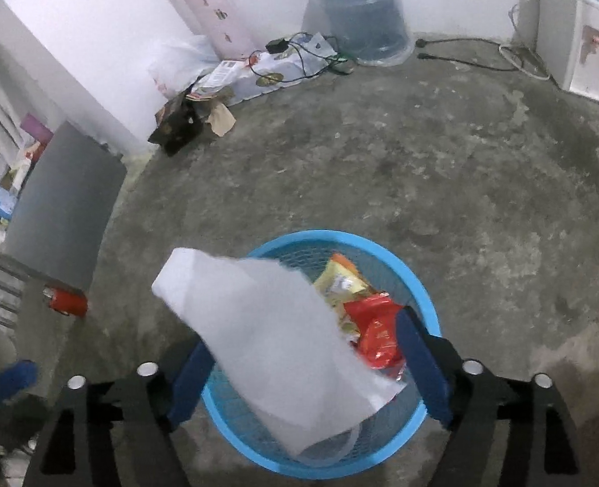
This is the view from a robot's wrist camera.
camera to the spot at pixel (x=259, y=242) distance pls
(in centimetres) Roughly 57.9 cm from the viewpoint.
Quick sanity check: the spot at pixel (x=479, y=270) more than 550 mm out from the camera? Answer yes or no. no
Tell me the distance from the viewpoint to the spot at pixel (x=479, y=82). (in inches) It's about 21.2 in away.
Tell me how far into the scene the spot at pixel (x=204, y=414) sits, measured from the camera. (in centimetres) It's 46.7 cm away.
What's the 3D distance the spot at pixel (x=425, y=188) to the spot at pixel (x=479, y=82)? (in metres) approx 0.427 m
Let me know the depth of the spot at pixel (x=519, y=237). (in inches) That's 14.8 in.
